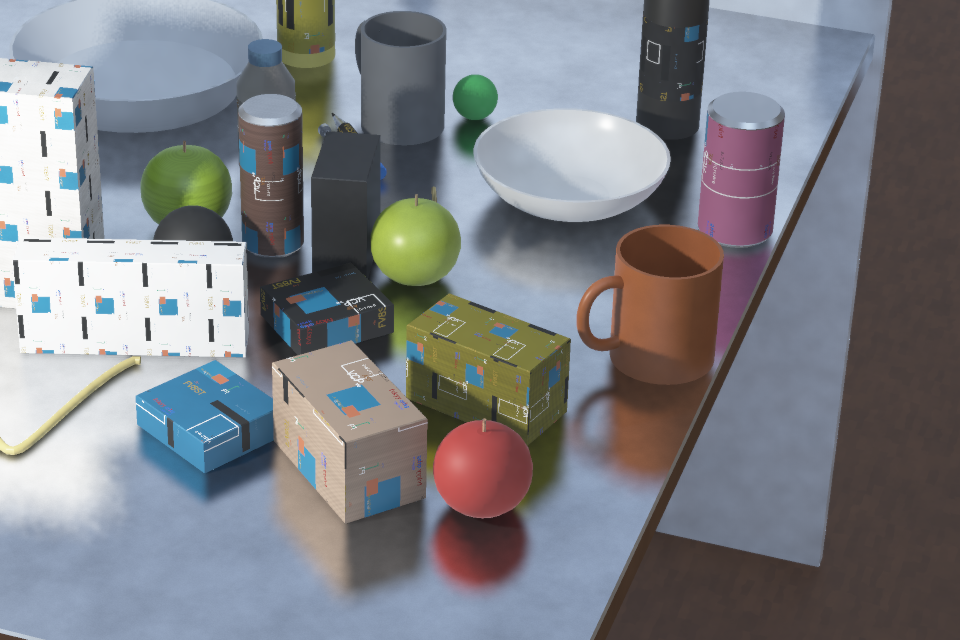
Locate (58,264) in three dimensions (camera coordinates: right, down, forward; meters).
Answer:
(-0.329, -0.043, 1.919)

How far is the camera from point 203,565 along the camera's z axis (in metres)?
1.739

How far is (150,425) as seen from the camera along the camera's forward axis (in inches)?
73.50

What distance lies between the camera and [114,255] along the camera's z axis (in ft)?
6.324

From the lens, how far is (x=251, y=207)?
207.3 cm

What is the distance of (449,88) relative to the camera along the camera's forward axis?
2.377 meters

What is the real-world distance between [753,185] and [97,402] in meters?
0.590

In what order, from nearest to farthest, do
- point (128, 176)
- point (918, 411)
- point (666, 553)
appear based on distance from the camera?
point (128, 176) → point (666, 553) → point (918, 411)

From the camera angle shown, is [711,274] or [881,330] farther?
[881,330]

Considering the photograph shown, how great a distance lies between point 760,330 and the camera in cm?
272.7

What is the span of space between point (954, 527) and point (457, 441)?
1.316m

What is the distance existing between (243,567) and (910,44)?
2559 millimetres

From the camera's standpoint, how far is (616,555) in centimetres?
176.1

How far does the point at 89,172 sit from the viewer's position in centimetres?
197.6

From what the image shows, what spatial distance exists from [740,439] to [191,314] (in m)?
1.022

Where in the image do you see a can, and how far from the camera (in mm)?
(271, 175), 2051 mm

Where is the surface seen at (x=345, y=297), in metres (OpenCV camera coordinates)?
(-0.109, -0.018, 1.994)
